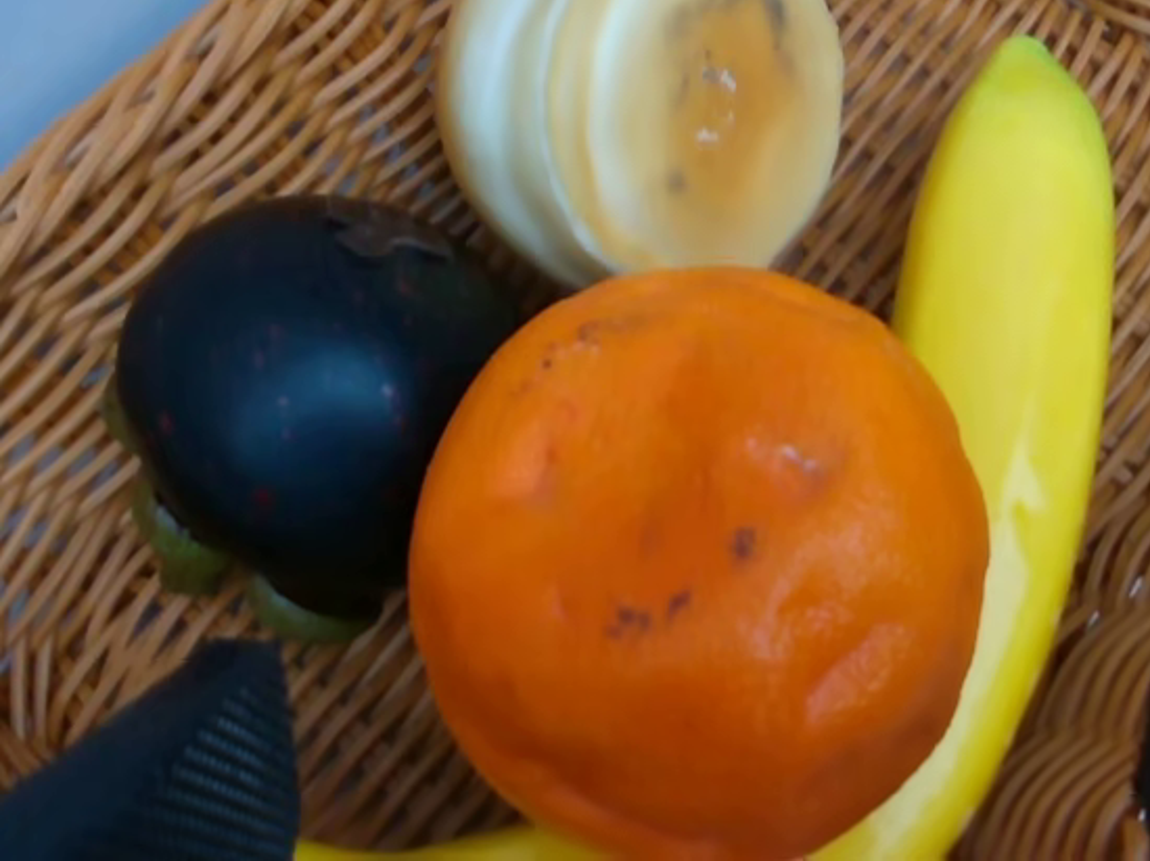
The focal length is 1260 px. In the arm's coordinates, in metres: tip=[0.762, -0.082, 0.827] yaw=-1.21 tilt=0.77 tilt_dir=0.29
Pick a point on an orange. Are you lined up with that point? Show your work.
Orange: pixel (699, 559)
Spot straight below the gripper: (709, 685)
Offset right in the image ≈ -0.002 m
Offset up in the image ≈ 0.012 m
Image right, in the arm's axes = (cos(yaw), sin(yaw)) = (cos(-1.21), sin(-1.21)) = (0.353, -0.936)
Image up, in the arm's axes = (-sin(yaw), cos(yaw)) = (0.936, 0.353)
Move = offset right × image right + offset up × image up = -0.002 × (0.353, -0.936) + 0.012 × (0.936, 0.353) = (0.011, 0.006) m
Target = tip + move = (0.762, -0.082) + (0.011, 0.006) = (0.773, -0.076) m
Distance to move = √(0.011² + 0.006²) = 0.013 m
Lined up (within 0.02 m)? 0.013 < 0.02, so yes
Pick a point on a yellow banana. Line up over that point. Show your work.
Yellow banana: pixel (1006, 287)
Spot straight below the gripper: (709, 685)
Offset right in the image ≈ 0.052 m
Offset up in the image ≈ 0.067 m
Image right, in the arm's axes = (cos(yaw), sin(yaw)) = (cos(-1.21), sin(-1.21)) = (0.353, -0.936)
Image up, in the arm's axes = (-sin(yaw), cos(yaw)) = (0.936, 0.353)
Move = offset right × image right + offset up × image up = 0.052 × (0.353, -0.936) + 0.067 × (0.936, 0.353) = (0.081, -0.025) m
Target = tip + move = (0.762, -0.082) + (0.081, -0.025) = (0.843, -0.107) m
Distance to move = √(0.081² + (-0.025)²) = 0.085 m
Lined up before the move (within 0.02 m)? 0.085 ≥ 0.02, so no
